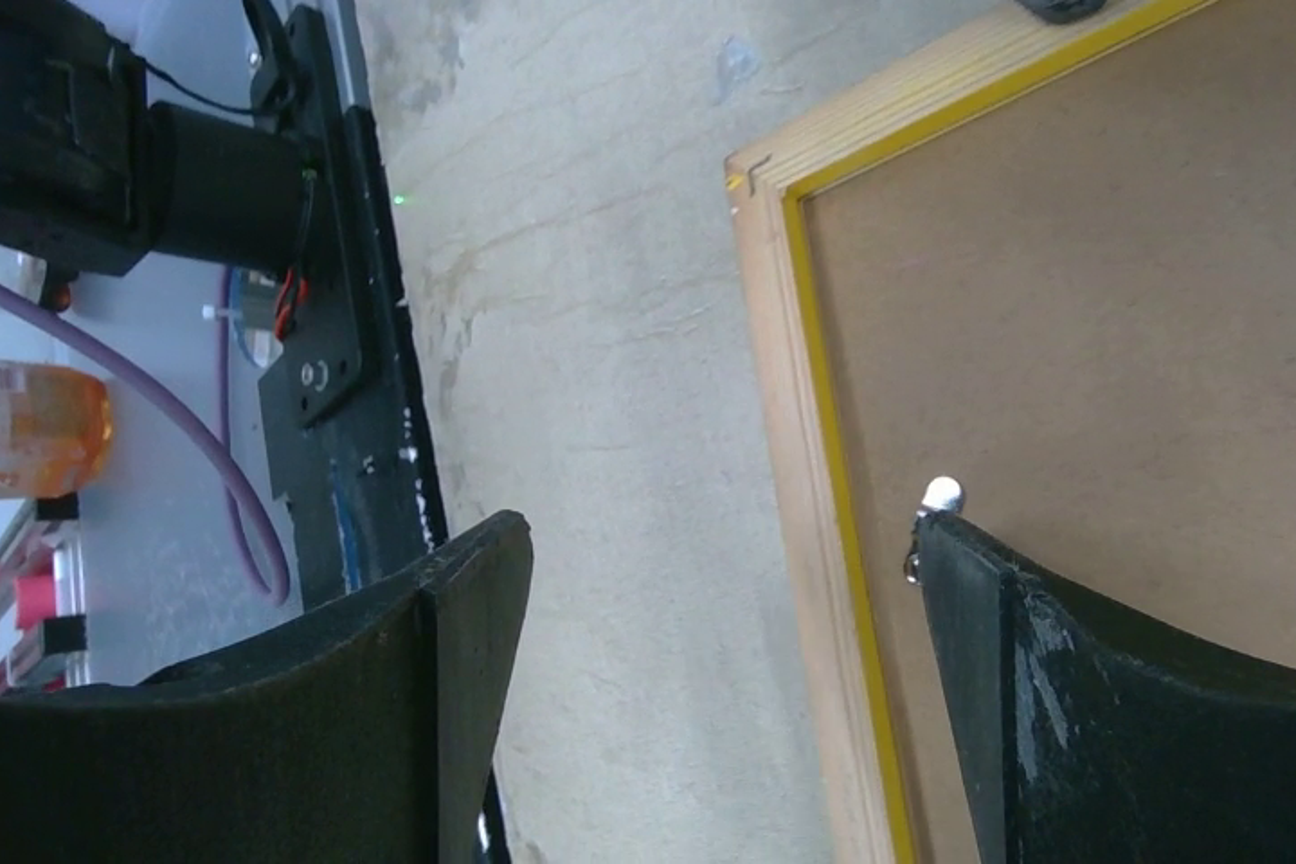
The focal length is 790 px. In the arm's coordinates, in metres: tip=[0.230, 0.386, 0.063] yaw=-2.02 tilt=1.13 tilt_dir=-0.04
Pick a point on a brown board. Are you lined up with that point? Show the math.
Brown board: at (1149, 279)
Where the gripper would land if lowered straight down: (815, 522)
Error right in the picture ≈ 0.067 m
Error up in the picture ≈ 0.045 m
Picture right, in the arm's axes = (cos(yaw), sin(yaw)) = (cos(-2.02), sin(-2.02)) = (-0.434, -0.901)
Picture up, in the arm's axes = (-sin(yaw), cos(yaw)) = (0.901, -0.434)
Move = error right × picture right + error up × picture up = 0.067 × (-0.434, -0.901) + 0.045 × (0.901, -0.434) = (0.011, -0.080) m
New position = tip + move = (0.230, 0.386) + (0.011, -0.080) = (0.241, 0.306) m
Length of the move = √(0.011² + (-0.080)²) = 0.081 m
Lined up (within 0.02 m)? 0.081 ≥ 0.02, so no
